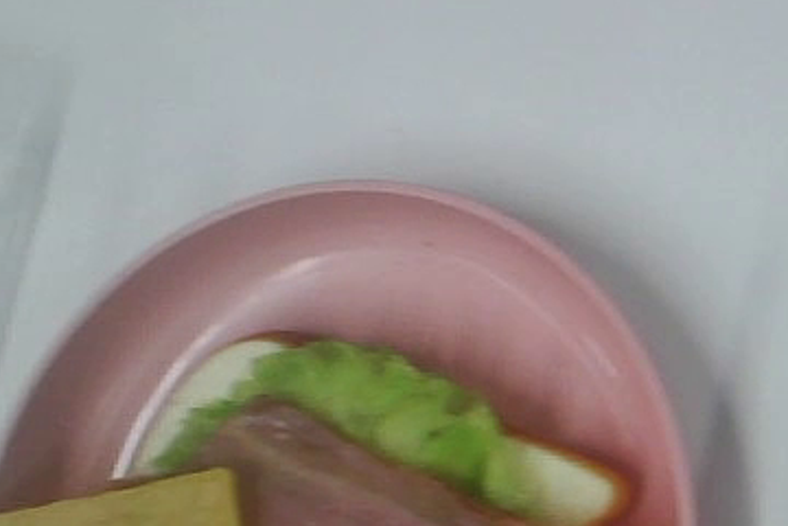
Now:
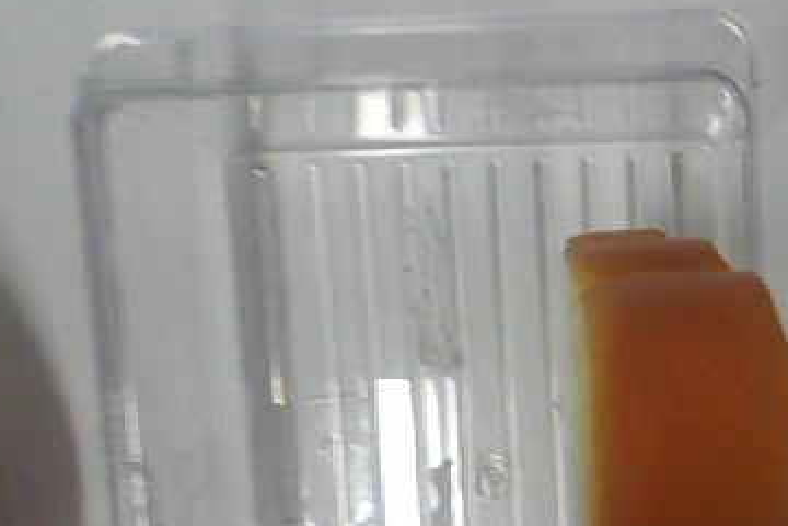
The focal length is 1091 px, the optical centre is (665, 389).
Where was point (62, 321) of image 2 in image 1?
[780, 461]
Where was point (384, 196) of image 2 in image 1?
out of view
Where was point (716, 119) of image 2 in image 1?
out of view
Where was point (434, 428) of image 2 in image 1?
out of view
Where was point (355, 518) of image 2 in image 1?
out of view
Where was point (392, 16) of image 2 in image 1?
out of view
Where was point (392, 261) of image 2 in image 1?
out of view
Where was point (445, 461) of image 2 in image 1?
out of view
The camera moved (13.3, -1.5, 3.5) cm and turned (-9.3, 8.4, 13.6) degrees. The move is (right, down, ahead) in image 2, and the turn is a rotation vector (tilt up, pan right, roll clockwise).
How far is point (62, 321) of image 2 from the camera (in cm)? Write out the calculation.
Same point in image 1: (780, 461)
Lens distortion: too large to triangulate
Estimated depth ≈ 27.0 cm
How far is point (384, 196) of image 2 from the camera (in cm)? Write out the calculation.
Same point in image 1: out of view, so can't triangulate
Estimated depth ≈ 26.3 cm
